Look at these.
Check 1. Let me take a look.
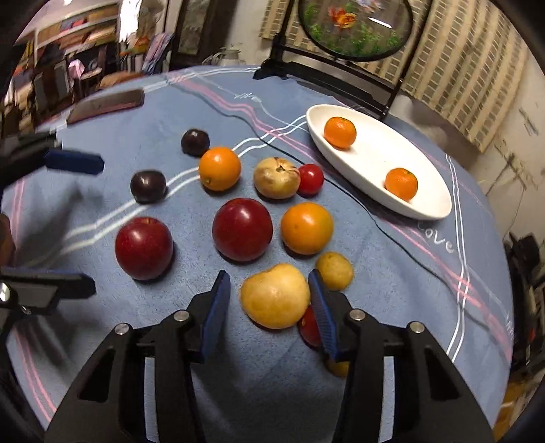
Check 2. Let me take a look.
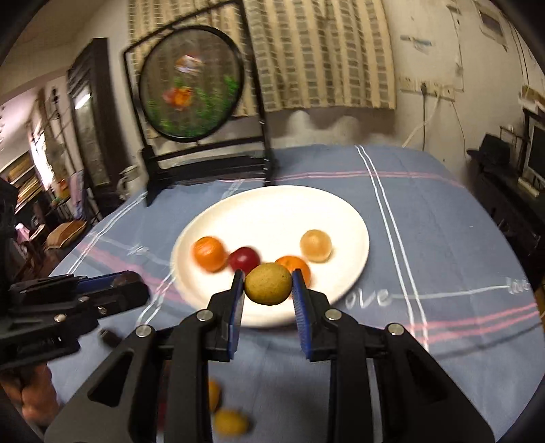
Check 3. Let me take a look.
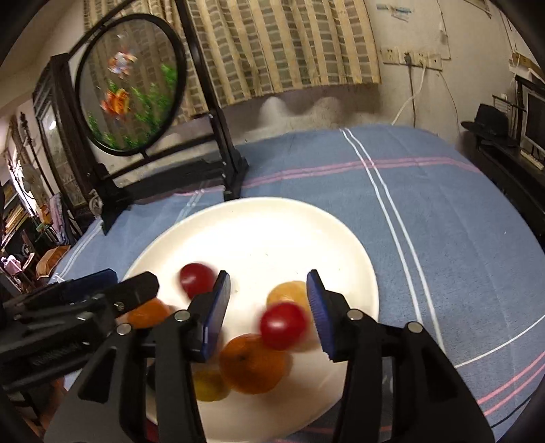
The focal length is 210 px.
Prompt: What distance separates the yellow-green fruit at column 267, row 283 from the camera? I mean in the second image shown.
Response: roughly 10.7 cm

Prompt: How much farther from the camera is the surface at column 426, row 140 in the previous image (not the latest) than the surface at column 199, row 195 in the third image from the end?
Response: 63.6 cm

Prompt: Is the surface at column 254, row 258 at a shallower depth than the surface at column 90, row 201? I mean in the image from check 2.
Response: yes

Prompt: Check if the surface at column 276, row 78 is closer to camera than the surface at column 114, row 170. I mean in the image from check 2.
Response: yes

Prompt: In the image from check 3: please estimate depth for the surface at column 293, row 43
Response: roughly 59.2 cm

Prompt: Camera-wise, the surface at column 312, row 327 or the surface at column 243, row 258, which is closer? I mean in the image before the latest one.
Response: the surface at column 312, row 327

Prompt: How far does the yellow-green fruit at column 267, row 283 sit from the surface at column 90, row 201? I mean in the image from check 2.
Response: roughly 224.0 cm

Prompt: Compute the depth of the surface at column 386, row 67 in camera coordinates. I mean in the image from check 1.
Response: roughly 65.5 cm

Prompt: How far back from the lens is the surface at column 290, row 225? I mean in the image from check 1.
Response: roughly 14.2 cm

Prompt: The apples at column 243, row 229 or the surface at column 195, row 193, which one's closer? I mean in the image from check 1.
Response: the apples at column 243, row 229

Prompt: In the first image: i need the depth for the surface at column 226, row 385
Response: roughly 8.9 cm

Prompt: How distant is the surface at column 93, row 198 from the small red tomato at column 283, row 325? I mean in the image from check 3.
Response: roughly 107.7 cm

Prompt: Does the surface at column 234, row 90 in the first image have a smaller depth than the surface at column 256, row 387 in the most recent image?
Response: no

